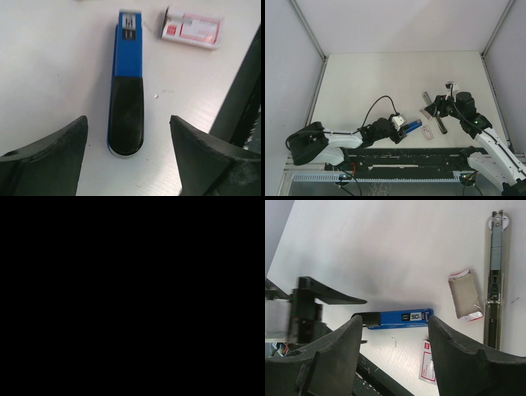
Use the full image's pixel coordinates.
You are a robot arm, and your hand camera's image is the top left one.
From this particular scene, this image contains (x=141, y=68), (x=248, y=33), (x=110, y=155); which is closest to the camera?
(x=141, y=68)

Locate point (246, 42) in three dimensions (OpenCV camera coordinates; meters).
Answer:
(0.146, -0.069, 0.219)

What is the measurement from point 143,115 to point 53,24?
0.162 m

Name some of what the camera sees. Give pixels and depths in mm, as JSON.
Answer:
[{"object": "red-and-white staple box", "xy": [193, 29], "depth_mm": 202}]

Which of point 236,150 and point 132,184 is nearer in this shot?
point 236,150

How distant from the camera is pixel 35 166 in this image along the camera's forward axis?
0.068 metres

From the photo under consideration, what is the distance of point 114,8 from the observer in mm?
221

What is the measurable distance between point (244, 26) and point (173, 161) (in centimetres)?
19.3

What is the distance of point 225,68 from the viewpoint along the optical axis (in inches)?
8.27

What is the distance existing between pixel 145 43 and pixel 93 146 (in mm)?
133

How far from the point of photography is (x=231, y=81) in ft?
0.678

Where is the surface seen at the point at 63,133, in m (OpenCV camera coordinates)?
(-0.038, 0.021, 0.101)

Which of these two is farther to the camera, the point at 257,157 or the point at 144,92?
the point at 144,92

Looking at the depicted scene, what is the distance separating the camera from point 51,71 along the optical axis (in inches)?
7.87

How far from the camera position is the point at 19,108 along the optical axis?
0.190 m

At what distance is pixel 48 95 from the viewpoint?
0.636 ft

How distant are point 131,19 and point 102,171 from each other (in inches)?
6.21

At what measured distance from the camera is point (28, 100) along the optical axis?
192 mm
